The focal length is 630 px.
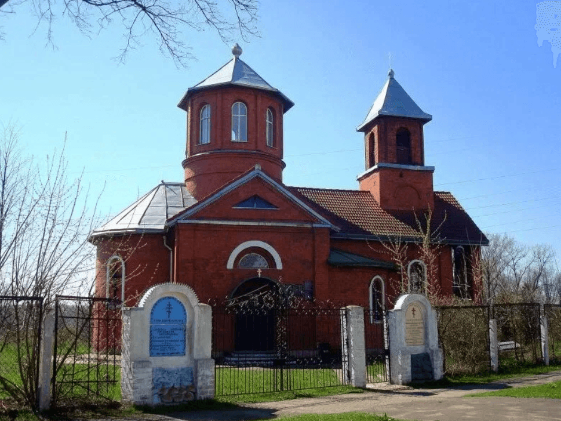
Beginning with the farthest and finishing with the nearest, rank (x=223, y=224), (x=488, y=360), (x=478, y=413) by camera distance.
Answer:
1. (x=223, y=224)
2. (x=488, y=360)
3. (x=478, y=413)

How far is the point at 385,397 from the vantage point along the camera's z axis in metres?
13.0

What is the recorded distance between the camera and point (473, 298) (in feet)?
86.9

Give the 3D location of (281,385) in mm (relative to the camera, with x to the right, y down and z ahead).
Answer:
(31, 3765, 13555)

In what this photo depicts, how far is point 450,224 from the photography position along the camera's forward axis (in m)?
26.9

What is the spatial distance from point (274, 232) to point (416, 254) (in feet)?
22.5

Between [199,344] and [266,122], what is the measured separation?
47.7 ft

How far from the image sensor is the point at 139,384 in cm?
1138

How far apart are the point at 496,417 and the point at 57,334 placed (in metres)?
7.44

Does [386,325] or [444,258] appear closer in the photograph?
[386,325]

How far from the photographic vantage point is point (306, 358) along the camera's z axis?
62.0ft

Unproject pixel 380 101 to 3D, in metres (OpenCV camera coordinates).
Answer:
(4.49, -4.88, 28.36)

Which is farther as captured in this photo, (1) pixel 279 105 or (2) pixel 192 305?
(1) pixel 279 105

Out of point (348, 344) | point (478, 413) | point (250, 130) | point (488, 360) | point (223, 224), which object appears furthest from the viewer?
point (250, 130)

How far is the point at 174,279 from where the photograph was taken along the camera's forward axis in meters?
21.1

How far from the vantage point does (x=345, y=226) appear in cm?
2453

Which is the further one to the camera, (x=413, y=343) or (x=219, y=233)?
(x=219, y=233)

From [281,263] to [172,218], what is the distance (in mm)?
3941

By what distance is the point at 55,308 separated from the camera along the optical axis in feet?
35.3

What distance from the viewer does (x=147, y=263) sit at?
22246 mm

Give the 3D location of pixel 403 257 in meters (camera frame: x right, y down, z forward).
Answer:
(4.81, 1.83, 24.77)

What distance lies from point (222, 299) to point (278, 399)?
8198mm

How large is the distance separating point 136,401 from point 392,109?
64.2 ft
